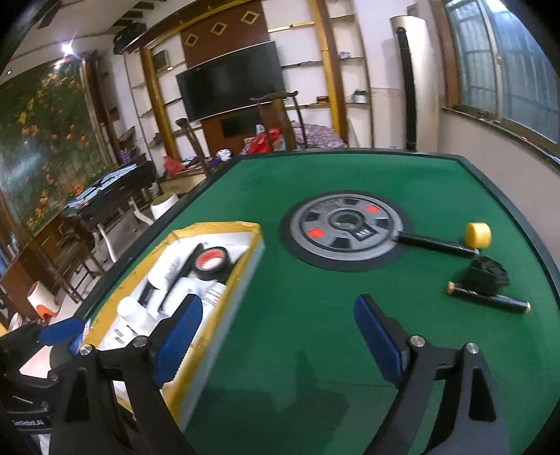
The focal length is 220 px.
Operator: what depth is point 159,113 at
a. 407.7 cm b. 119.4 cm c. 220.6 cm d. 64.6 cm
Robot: c
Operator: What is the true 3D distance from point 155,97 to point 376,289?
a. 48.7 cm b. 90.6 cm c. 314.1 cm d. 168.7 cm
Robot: c
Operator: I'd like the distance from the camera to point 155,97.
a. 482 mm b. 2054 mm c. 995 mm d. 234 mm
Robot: b
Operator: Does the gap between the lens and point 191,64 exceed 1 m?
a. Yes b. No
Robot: a
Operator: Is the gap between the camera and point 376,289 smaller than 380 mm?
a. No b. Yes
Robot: b
